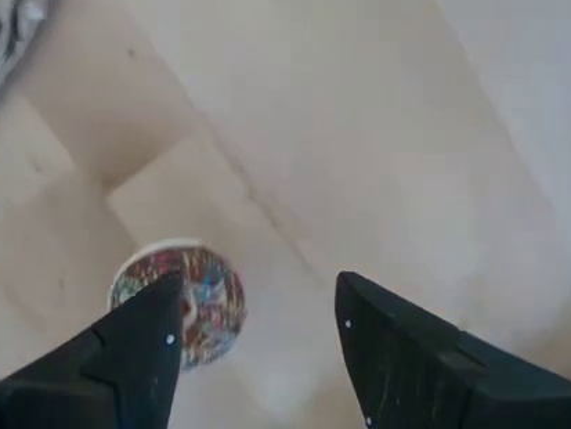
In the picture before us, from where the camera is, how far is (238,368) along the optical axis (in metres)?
0.19

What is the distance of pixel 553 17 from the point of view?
19.4 cm

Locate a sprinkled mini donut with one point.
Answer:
(214, 303)

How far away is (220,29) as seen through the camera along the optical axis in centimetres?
16.5

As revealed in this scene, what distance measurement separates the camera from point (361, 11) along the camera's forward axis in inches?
6.92

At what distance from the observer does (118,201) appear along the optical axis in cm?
16.5

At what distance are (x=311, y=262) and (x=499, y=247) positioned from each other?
82 millimetres

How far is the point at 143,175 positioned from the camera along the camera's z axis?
0.17m

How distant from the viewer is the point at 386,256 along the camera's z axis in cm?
19.4

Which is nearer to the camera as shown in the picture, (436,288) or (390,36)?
(390,36)

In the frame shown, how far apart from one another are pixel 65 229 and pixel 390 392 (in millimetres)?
132

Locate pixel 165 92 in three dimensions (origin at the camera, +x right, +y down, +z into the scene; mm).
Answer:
(-45, -45, 163)

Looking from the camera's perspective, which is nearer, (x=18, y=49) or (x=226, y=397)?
(x=18, y=49)

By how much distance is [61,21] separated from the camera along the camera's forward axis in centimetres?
15.0

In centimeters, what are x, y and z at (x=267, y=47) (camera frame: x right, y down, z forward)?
(-0.7, -6.2, 17.0)

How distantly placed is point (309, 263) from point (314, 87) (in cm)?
6.9

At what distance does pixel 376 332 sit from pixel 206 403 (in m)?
0.13

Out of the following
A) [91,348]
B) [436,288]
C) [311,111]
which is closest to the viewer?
[91,348]
